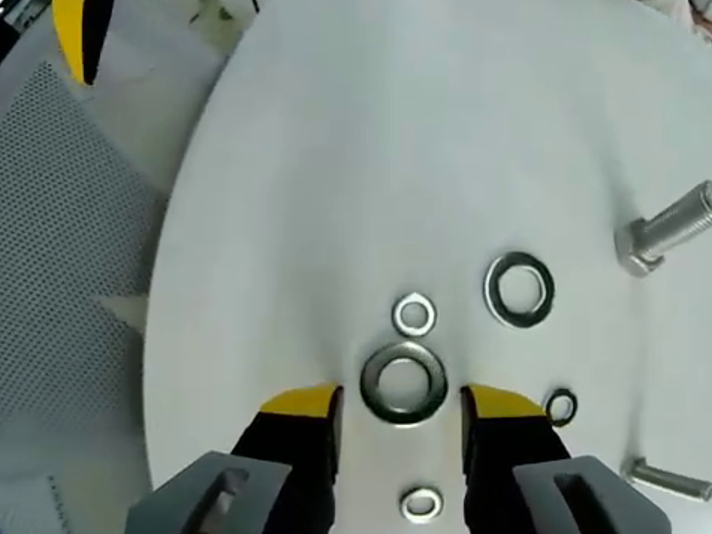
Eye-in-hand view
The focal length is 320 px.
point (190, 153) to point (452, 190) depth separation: 2.9 cm
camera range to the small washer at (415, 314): 12.9 cm
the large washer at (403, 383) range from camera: 12.1 cm
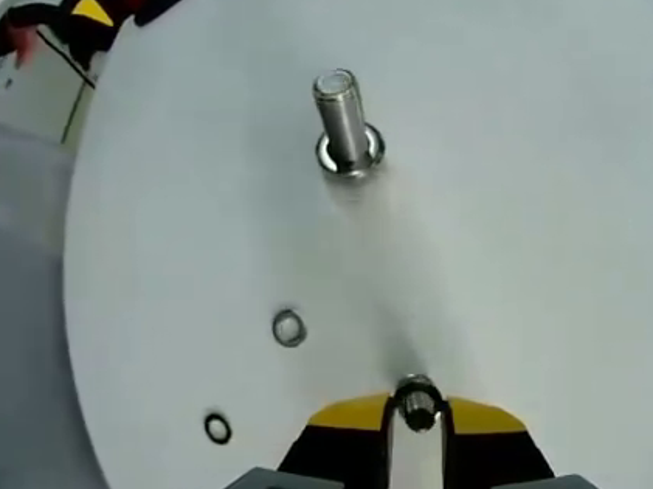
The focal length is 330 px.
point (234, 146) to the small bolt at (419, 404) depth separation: 10.3 cm
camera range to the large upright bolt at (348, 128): 14.1 cm
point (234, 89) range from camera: 22.8 cm
